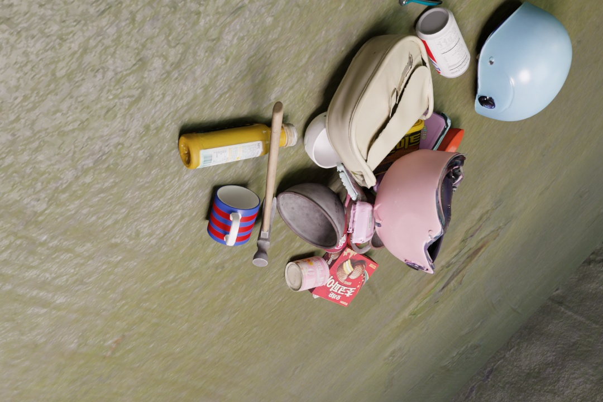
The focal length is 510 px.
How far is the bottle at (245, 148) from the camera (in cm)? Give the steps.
Opposite edges: (179, 153), (297, 135)
True span ≈ 18.8 cm
Span in the image = sqrt((297 - 179)^2 + (153 - 135)^2) = 119 px
Depth = focal length * true span / span in the image = 510 * 18.8 / 119 = 80.6 cm
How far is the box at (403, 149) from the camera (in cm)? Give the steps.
Opposite edges: (374, 172), (450, 119)
True span ≈ 20.5 cm
Span in the image = sqrt((450 - 374)^2 + (172 - 119)^2) = 93 px
Depth = focal length * true span / span in the image = 510 * 20.5 / 93 = 112.4 cm
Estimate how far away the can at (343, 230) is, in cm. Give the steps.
Opposite edges: (346, 213), (325, 251)
True span ≈ 9.1 cm
Span in the image = sqrt((346 - 325)^2 + (251 - 213)^2) = 43 px
Depth = focal length * true span / span in the image = 510 * 9.1 / 43 = 107.9 cm
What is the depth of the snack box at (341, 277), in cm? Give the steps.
Opposite edges: (351, 248), (328, 300)
True span ≈ 13.6 cm
Span in the image = sqrt((351 - 328)^2 + (300 - 248)^2) = 57 px
Depth = focal length * true span / span in the image = 510 * 13.6 / 57 = 121.7 cm
